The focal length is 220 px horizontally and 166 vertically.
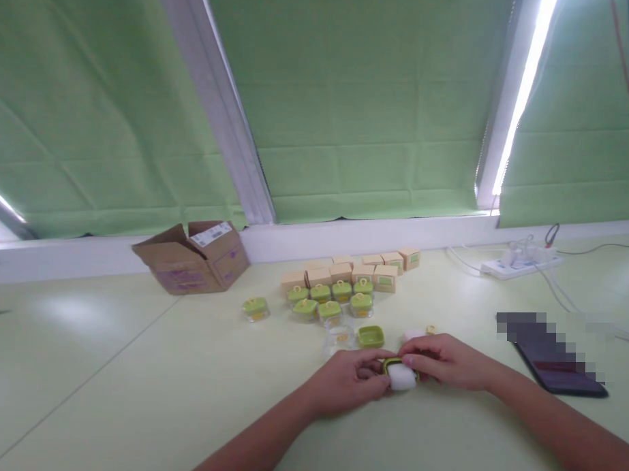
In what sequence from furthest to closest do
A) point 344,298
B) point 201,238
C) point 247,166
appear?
1. point 247,166
2. point 201,238
3. point 344,298

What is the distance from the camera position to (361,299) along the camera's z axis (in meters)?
0.435

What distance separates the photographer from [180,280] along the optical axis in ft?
2.107

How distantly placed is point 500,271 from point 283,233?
2.126ft

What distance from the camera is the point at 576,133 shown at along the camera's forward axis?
1.660ft

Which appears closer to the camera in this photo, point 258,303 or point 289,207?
point 258,303

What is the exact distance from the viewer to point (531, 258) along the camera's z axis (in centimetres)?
47.3

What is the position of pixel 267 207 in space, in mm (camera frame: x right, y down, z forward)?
(-145, -119, 769)

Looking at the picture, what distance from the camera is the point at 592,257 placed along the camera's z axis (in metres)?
0.491

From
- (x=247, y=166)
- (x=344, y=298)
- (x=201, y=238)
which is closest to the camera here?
(x=344, y=298)

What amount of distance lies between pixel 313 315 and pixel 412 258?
1.073 feet

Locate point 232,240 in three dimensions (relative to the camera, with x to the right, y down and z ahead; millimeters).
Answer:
(-235, 22, 721)

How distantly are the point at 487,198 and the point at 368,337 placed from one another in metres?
0.707

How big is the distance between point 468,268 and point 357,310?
374 millimetres

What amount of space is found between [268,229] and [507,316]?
0.707 meters

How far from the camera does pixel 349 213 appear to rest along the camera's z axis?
29.74 inches

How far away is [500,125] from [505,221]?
38.0 centimetres

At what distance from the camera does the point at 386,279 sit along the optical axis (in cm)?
48.5

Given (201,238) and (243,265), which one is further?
(243,265)

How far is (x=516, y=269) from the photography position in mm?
477

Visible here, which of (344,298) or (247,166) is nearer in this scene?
(344,298)

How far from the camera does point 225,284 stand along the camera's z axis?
0.656 meters

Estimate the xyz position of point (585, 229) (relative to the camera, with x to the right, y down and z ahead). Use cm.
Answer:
(88.5, -2.7, 56.7)
